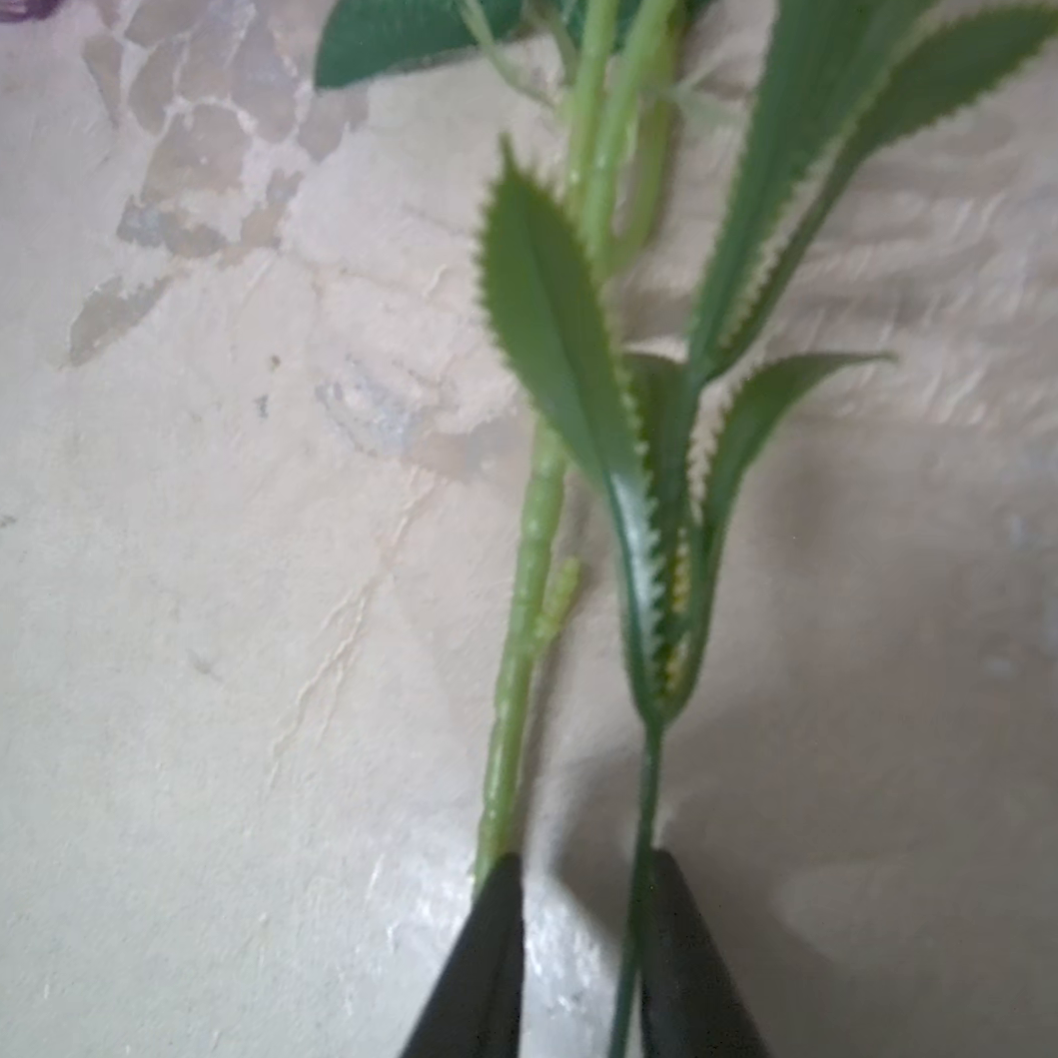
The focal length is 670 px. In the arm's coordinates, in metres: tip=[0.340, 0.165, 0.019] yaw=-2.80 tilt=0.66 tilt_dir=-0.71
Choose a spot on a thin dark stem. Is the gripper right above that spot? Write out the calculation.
Thin dark stem: at (645, 786)
Spot straight below the gripper: (609, 876)
Error right in the image ≈ 0.009 m
Error up in the image ≈ 0.016 m
Image right, in the arm's axes = (cos(yaw), sin(yaw)) = (cos(-2.80), sin(-2.80)) = (-0.942, -0.335)
Image up, in the arm's axes = (-sin(yaw), cos(yaw)) = (0.335, -0.942)
Move = error right × image right + error up × image up = 0.009 × (-0.942, -0.335) + 0.016 × (0.335, -0.942) = (-0.003, -0.018) m
Target = tip + move = (0.340, 0.165) + (-0.003, -0.018) = (0.337, 0.147) m
Distance to move = √((-0.003)² + (-0.018)²) = 0.018 m
Lined up (within 0.02 m)? 0.018 < 0.02, so yes
